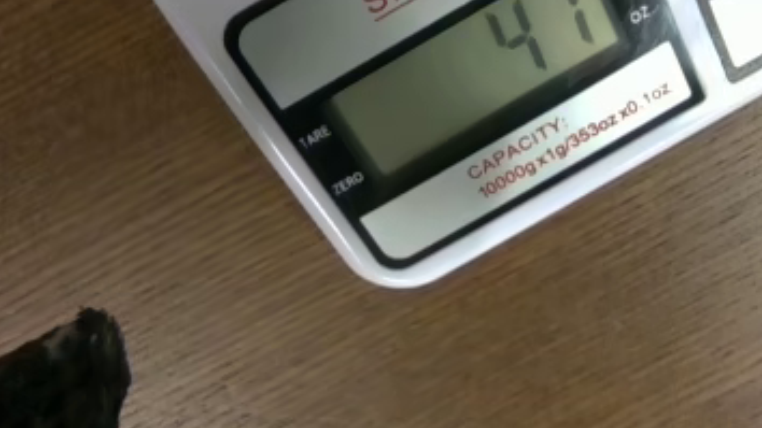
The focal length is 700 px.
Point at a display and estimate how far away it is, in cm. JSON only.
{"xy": [543, 29], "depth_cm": 12.1}
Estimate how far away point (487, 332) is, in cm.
15.6
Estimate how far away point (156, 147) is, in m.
0.137
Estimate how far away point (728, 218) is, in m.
0.156
